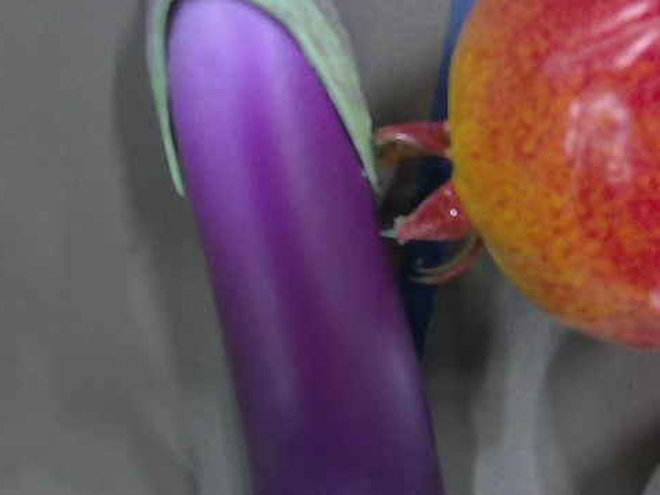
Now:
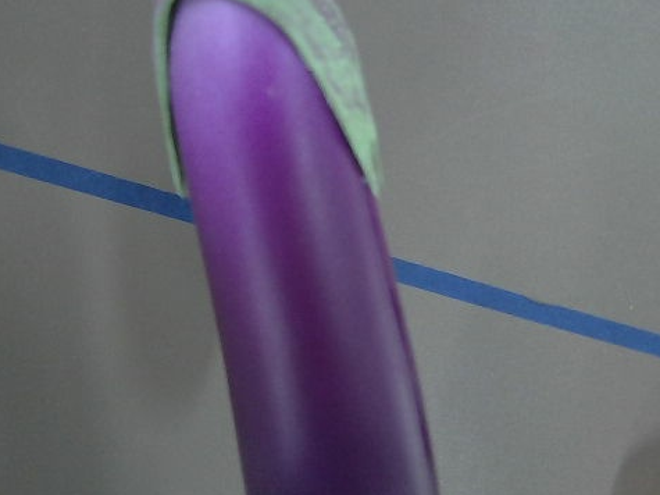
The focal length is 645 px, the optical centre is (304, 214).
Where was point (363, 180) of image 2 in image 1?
moved
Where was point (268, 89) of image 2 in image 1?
moved
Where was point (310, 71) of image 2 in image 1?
moved
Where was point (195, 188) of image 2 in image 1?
moved
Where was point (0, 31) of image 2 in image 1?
out of view
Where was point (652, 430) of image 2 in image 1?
out of view
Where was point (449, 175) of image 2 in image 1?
out of view
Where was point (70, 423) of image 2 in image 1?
out of view
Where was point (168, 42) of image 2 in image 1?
moved
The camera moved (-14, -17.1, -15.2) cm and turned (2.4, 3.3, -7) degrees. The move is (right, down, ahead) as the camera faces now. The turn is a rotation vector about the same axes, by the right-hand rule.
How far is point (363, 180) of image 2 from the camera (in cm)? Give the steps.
Match in image 1: it moved, so can't triangulate
Depth by eye: about 14.9 cm
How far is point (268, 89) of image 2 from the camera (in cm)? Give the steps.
Match in image 1: it moved, so can't triangulate
Depth by eye: about 13.3 cm
